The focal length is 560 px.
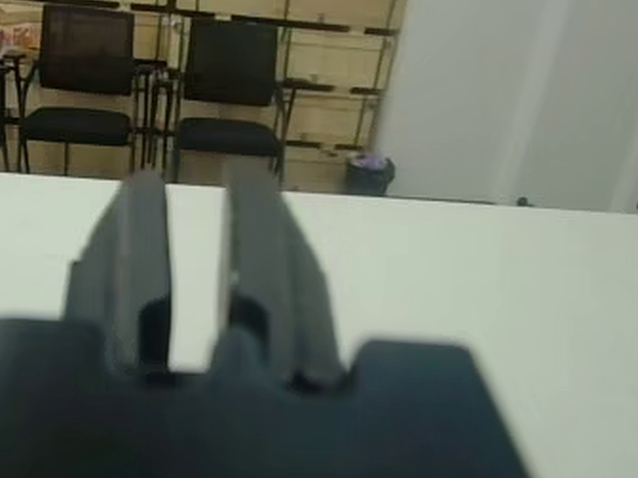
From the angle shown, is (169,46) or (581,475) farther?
(169,46)

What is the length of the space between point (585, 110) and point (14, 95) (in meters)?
2.421

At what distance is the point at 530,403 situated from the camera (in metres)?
0.358

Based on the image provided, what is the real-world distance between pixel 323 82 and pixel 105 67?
107.1 centimetres

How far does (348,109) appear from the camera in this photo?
9.397 feet

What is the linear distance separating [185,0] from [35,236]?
2446 mm

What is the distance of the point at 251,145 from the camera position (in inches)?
90.43

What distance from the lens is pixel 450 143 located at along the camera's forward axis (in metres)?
2.860

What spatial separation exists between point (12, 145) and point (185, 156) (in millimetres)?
718

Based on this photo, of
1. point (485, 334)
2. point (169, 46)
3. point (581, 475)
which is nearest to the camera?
point (581, 475)

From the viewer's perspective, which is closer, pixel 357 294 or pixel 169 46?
pixel 357 294

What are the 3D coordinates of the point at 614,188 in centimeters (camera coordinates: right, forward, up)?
(122.5, 271.4, 21.8)

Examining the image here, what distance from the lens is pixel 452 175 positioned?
2.894m

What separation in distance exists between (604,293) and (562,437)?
0.234 m

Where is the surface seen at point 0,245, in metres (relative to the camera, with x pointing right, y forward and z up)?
(-0.257, 0.417, -0.006)

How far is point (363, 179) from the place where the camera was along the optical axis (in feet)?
8.917

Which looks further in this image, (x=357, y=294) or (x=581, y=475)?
(x=357, y=294)

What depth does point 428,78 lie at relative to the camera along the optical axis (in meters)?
2.822

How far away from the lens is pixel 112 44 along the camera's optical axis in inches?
88.45

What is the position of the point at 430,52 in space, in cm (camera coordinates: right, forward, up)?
(50.7, 279.4, 88.1)

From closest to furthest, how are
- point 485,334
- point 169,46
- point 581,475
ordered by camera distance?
point 581,475
point 485,334
point 169,46

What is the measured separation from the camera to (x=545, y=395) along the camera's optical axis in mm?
368

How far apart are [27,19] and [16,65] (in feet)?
1.707
